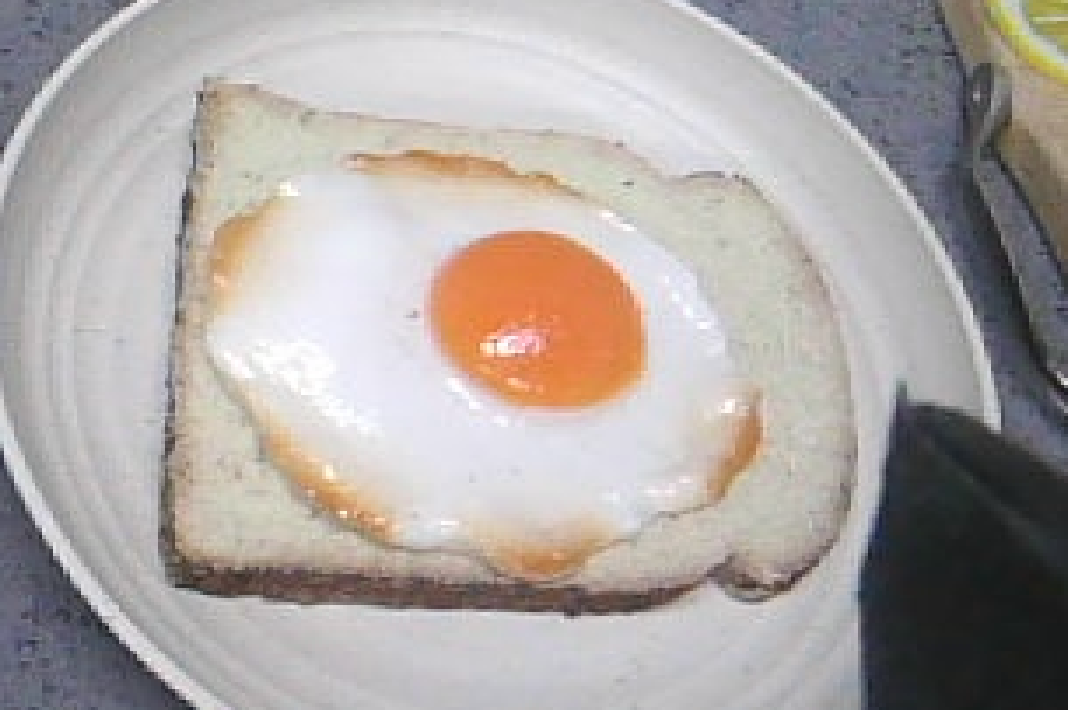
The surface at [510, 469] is 0.9 in above the tabletop.
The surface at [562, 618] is 0.0 in above the tabletop.
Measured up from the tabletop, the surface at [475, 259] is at 1.0 in.
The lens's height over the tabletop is 11.3 in.
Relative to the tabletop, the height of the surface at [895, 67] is 0.0 in.
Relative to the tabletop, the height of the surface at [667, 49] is 0.8 in.
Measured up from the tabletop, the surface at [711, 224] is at 0.8 in.
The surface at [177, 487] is 0.6 in above the tabletop.
